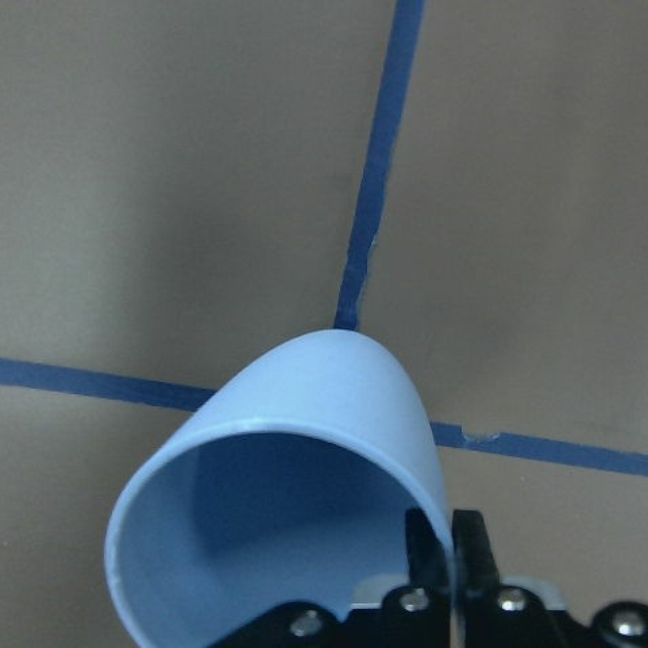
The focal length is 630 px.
the cup distance from viewpoint = 21 cm.
side shift to align with the cup = Left by 5 cm.
